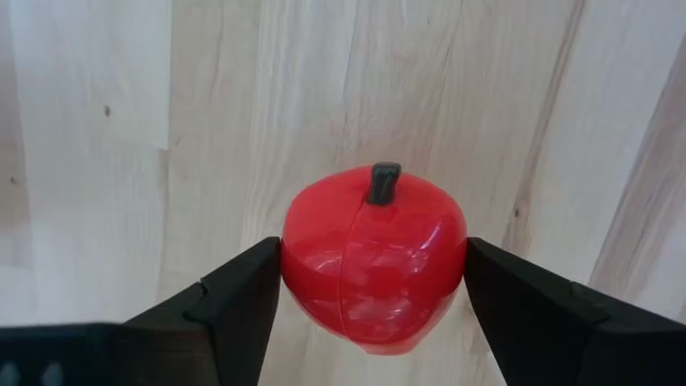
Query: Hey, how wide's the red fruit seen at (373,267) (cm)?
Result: 5.2 centimeters
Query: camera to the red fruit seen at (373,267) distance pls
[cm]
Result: 8.7 centimeters
